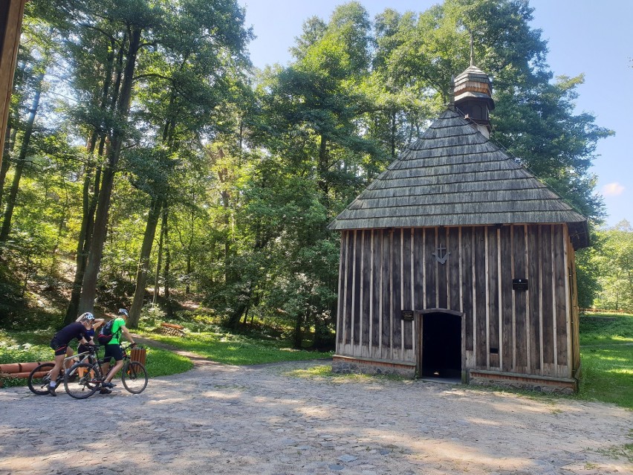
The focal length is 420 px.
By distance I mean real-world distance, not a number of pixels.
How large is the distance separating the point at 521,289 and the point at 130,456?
10.2m

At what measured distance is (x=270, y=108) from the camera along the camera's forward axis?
2388 cm

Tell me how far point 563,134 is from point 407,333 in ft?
57.5

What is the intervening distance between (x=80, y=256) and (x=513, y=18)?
1176 inches

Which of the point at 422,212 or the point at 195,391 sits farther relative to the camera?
the point at 422,212

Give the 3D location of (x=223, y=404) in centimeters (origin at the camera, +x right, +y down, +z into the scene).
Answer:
(-189, 338, 855)

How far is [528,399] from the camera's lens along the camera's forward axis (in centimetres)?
1017

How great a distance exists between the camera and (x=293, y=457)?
5469 millimetres

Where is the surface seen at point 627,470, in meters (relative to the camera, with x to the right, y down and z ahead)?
(4.00, 3.00, 5.42)

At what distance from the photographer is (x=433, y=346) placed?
16.0 metres

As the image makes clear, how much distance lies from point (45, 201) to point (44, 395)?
20.3 meters

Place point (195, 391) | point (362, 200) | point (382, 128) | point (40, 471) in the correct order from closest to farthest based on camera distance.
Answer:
point (40, 471), point (195, 391), point (362, 200), point (382, 128)

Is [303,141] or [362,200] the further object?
[303,141]

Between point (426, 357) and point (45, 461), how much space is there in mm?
13221

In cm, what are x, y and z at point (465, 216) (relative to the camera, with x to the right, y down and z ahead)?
(430, -60, 1218)

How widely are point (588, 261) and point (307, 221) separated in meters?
22.7

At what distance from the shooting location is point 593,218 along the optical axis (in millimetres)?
23688

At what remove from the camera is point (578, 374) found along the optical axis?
12.7m

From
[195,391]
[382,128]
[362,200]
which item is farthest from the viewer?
[382,128]

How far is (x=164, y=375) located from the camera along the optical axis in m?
12.0

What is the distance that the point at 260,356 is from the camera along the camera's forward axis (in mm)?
17156

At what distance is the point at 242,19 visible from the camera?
20953 mm
